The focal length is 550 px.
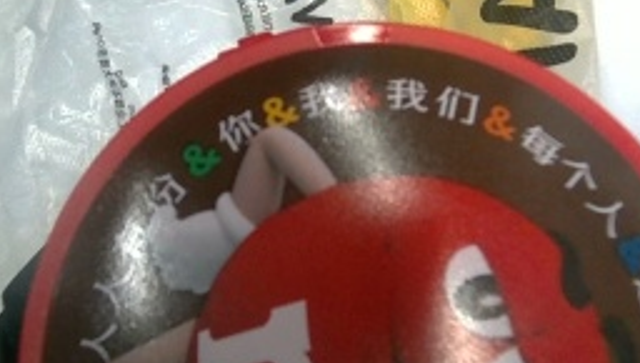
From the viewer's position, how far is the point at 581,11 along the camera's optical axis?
14.4 cm

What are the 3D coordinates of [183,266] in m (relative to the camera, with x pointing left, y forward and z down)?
(0.016, 0.063, 0.010)

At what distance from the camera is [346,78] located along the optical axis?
6.7cm

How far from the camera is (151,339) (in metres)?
0.061

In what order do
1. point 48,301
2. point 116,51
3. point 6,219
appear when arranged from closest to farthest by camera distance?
1. point 48,301
2. point 6,219
3. point 116,51

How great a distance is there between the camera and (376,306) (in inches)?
2.51

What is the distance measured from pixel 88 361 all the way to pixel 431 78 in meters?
0.052

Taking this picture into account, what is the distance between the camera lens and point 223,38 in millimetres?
185

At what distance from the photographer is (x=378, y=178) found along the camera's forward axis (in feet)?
0.217

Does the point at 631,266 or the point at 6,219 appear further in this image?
the point at 6,219

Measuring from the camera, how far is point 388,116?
67 millimetres

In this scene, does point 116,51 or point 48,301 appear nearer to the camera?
point 48,301

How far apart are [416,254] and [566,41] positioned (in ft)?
0.340

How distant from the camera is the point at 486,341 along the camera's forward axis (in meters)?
0.064

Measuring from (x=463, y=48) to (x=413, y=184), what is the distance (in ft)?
0.060

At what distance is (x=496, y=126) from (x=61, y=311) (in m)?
0.055

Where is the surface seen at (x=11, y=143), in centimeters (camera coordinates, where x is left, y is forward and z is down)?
(9.3, 15.7, -1.1)

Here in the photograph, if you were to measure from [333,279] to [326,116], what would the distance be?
0.064 ft

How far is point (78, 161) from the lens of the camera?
0.557 feet

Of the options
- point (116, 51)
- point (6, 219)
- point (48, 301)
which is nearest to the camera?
point (48, 301)

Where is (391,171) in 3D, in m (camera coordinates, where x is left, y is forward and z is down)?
(-0.008, 0.066, -0.001)
